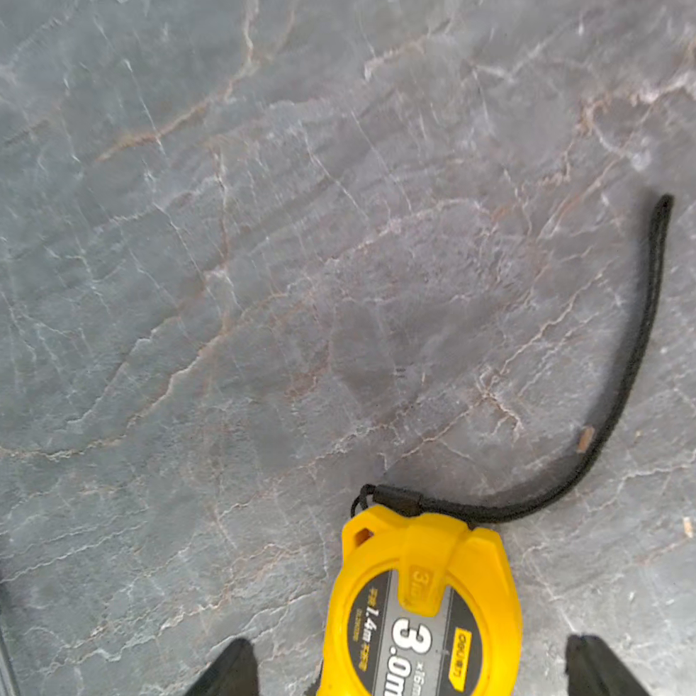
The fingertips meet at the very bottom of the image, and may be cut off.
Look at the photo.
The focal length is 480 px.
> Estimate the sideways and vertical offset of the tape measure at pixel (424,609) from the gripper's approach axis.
Right: 0.5 cm; down: 2.2 cm.
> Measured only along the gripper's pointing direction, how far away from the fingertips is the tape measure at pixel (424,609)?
3.3 cm.
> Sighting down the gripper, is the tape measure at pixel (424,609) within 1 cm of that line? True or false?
False.
